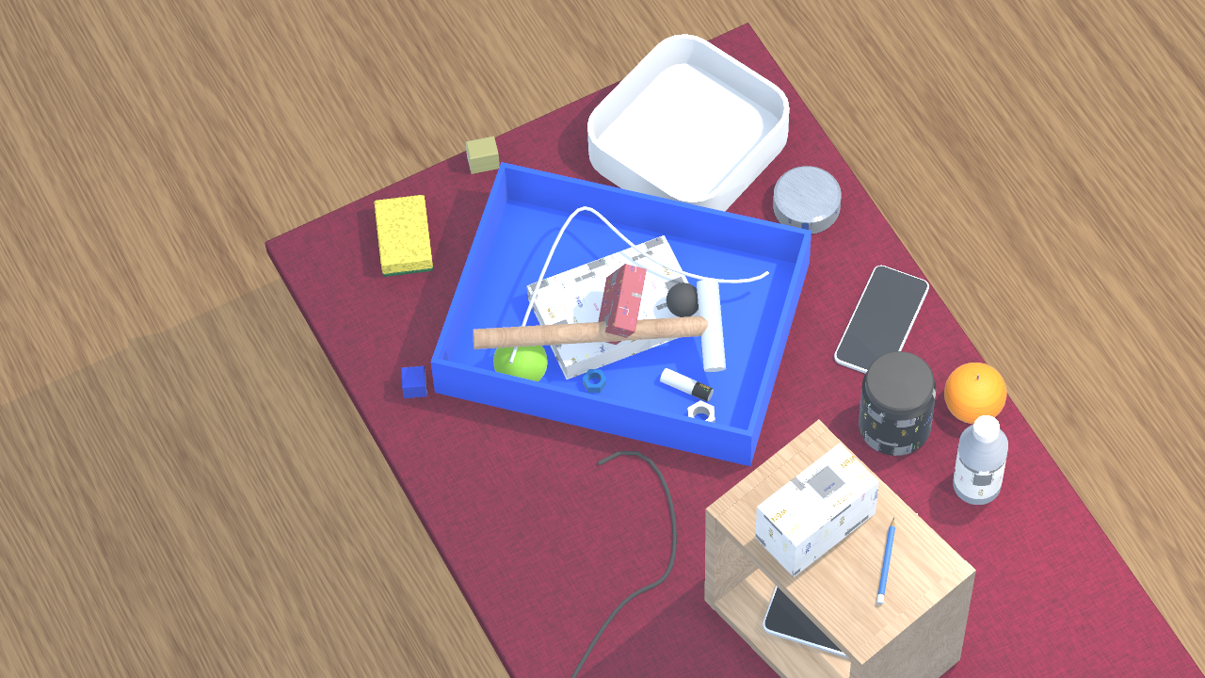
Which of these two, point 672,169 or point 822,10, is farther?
point 822,10

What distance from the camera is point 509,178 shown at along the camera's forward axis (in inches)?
156.31

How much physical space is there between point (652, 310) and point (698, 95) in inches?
13.80

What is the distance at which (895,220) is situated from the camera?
15.599 feet

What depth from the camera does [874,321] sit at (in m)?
3.90

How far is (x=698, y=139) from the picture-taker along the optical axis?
405.3 centimetres

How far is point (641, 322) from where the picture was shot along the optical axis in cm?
382.6

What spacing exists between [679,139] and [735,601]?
66.6 cm

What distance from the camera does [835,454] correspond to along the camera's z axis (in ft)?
11.37

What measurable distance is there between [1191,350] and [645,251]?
42.42 inches

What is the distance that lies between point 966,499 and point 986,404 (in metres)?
0.12

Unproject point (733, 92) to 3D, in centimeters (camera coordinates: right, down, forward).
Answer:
(17.0, -31.9, 408.9)

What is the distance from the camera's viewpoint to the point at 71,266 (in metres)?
4.75

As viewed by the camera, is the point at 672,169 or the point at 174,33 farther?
the point at 174,33

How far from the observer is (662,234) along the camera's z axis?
398.1cm

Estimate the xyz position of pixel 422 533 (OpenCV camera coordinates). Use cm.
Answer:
(-25.8, 27.8, 450.4)

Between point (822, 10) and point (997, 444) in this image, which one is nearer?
point (997, 444)
